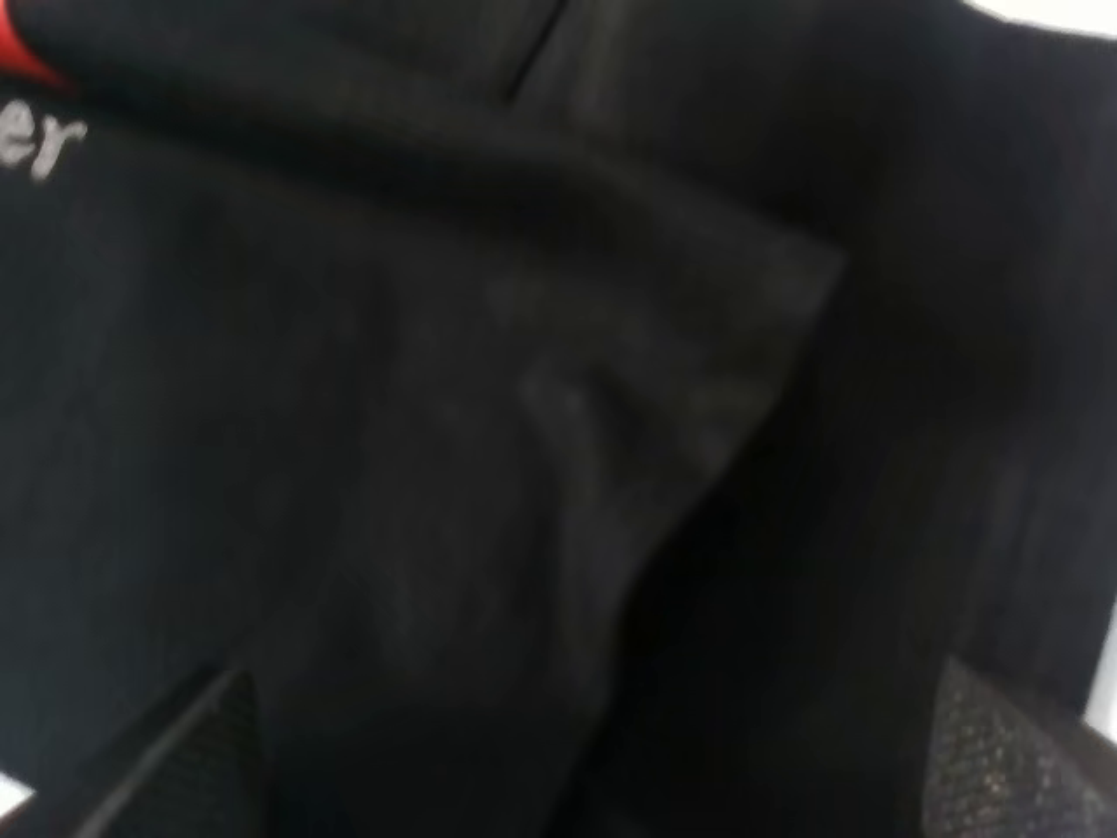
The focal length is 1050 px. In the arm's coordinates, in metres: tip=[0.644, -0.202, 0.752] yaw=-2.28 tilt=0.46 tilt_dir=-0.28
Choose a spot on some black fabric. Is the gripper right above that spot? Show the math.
Black fabric: pixel (377, 370)
Going straight down, the gripper lands at: (635, 638)
Gap right in the picture ≈ -0.040 m
Gap up in the picture ≈ 0.041 m
Picture right, in the arm's axes = (cos(yaw), sin(yaw)) = (cos(-2.28), sin(-2.28)) = (-0.651, -0.759)
Picture up, in the arm's axes = (-sin(yaw), cos(yaw)) = (0.759, -0.651)
Move = gap right × picture right + gap up × picture up = -0.040 × (-0.651, -0.759) + 0.041 × (0.759, -0.651) = (0.057, 0.004) m
New position = tip + move = (0.644, -0.202) + (0.057, 0.004) = (0.701, -0.198) m
Distance to move = √(0.057² + 0.004²) = 0.057 m
Lined up (within 0.02 m)? 0.057 ≥ 0.02, so no
